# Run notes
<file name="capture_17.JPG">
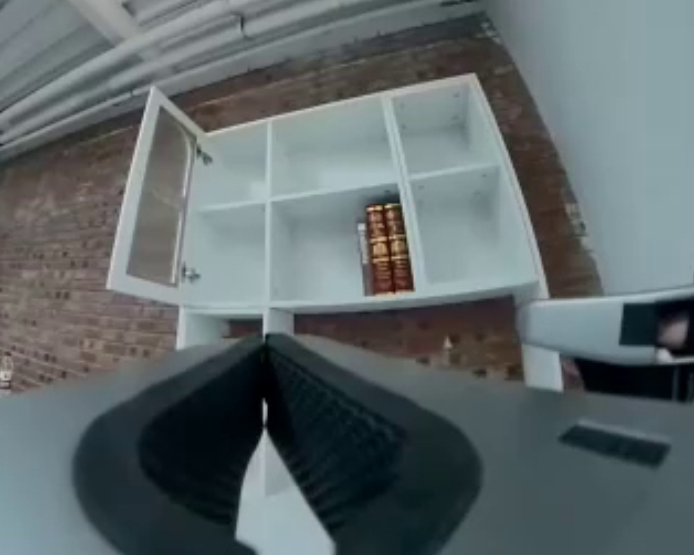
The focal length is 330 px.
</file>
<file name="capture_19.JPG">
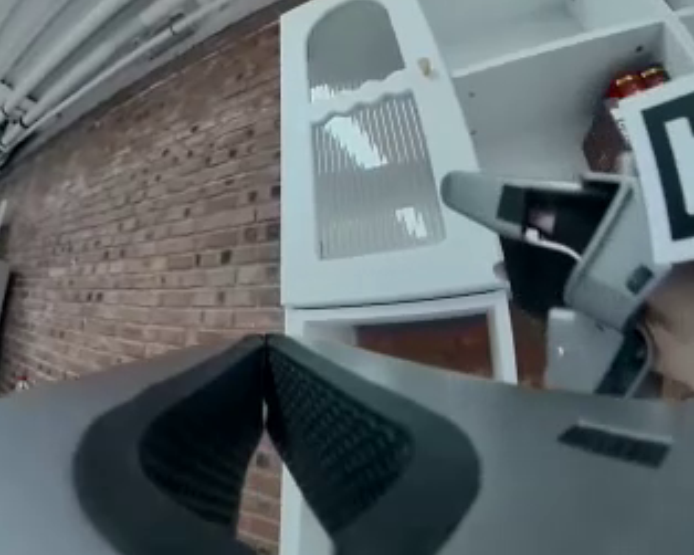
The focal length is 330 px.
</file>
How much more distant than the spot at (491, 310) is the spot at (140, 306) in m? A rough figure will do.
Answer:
0.6
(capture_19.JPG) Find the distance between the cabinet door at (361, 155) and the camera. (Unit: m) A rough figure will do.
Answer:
0.5
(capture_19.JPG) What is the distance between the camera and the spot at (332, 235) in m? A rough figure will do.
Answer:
0.5
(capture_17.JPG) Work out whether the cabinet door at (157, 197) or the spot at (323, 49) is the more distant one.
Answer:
spot at (323, 49)
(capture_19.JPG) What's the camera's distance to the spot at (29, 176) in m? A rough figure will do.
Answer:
1.8
